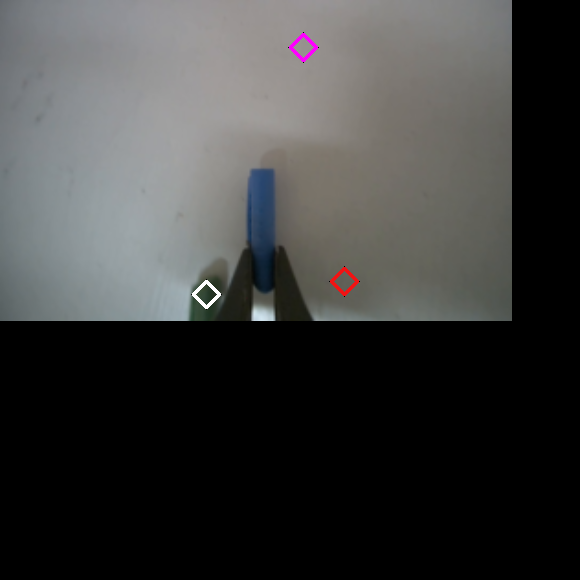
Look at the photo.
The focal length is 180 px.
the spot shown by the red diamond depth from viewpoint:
98 millimeters.
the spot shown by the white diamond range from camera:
96 millimeters.
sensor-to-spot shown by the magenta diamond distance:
112 millimeters.
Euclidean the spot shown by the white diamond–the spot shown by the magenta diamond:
145 millimeters.
